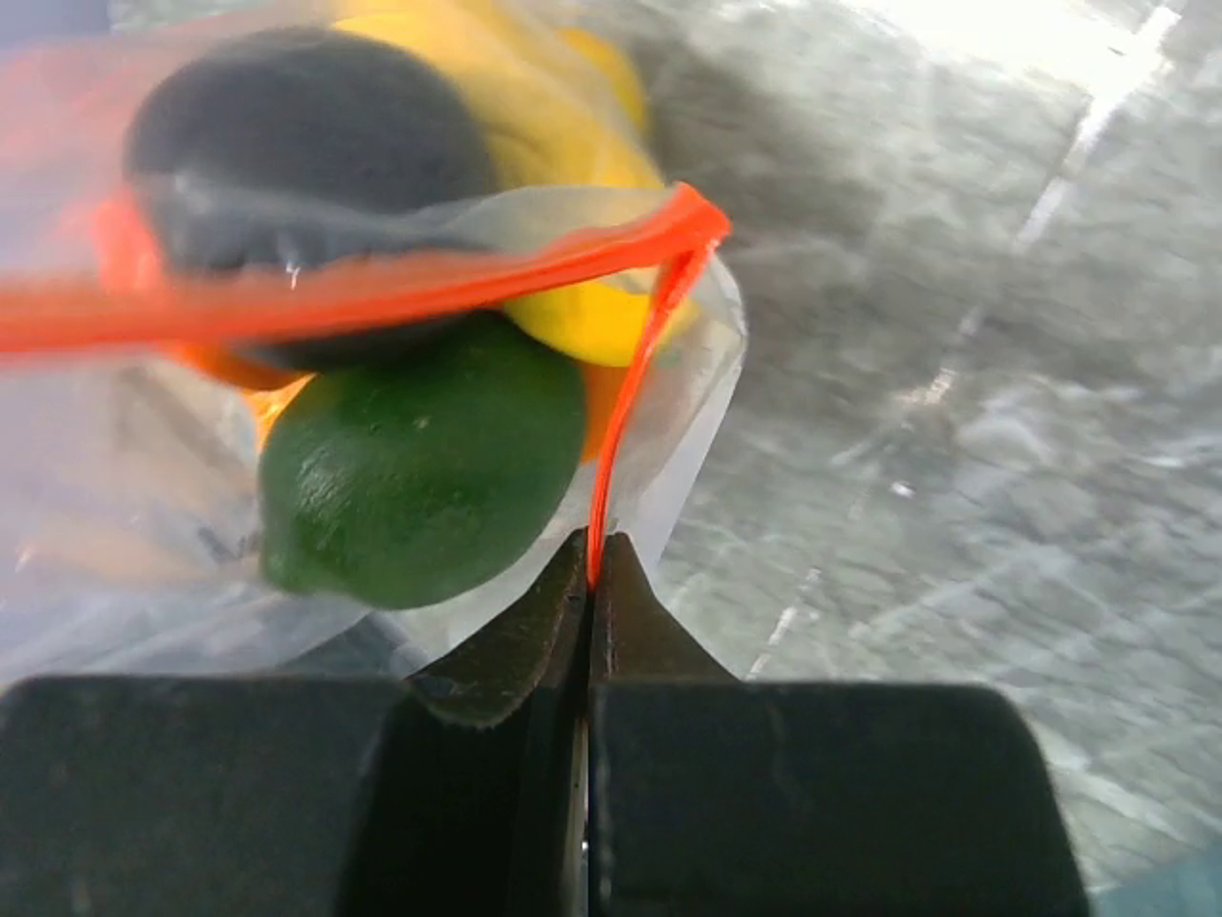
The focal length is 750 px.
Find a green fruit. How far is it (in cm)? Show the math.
Location: (413, 476)
Endpoints: (264, 532), (584, 410)
Apparent size = sqrt((584 - 264)^2 + (532 - 410)^2) = 342 px
True size ≈ 7.9 cm
Depth = focal length * true size / apparent size = 750 * 7.9 / 342 = 17.3 cm
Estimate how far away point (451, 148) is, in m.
0.165
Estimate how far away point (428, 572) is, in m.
0.170
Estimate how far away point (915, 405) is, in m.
0.226
